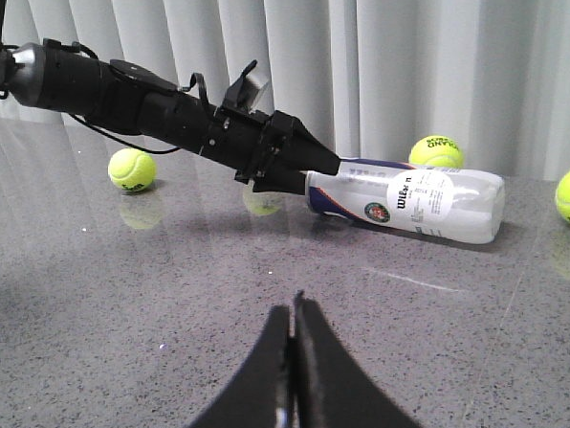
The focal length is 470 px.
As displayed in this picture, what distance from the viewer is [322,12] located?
0.71m

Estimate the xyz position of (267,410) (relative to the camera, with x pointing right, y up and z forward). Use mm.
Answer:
(-3, -29, 71)

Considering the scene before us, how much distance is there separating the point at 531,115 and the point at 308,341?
25.41 inches

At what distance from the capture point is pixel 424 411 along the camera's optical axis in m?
0.31

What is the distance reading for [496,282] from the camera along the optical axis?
0.43 meters

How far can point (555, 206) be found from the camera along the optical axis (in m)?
0.56

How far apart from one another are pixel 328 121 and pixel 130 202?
0.34 meters

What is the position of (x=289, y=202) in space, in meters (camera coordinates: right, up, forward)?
(0.006, 0.016, 0.643)

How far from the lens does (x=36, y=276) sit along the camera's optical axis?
52.6cm

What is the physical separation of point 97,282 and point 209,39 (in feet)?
1.72

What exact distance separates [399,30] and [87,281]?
0.52 m

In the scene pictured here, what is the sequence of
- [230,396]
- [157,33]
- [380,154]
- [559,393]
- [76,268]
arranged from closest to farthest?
[230,396]
[559,393]
[76,268]
[380,154]
[157,33]

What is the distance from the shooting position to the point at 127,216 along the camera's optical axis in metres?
0.65

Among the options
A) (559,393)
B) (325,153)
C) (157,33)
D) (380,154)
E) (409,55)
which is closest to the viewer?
(559,393)

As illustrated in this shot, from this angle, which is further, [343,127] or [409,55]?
[343,127]

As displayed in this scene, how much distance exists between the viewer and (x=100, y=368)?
38.0 centimetres

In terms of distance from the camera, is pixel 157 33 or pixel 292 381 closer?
pixel 292 381

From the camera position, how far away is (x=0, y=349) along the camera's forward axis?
415 mm

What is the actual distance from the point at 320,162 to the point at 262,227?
0.415 feet

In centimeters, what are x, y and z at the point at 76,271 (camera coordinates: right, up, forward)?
(-23.0, -6.3, 52.6)

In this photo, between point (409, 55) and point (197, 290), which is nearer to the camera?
point (197, 290)

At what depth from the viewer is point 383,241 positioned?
1.701 ft

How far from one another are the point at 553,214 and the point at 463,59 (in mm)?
232
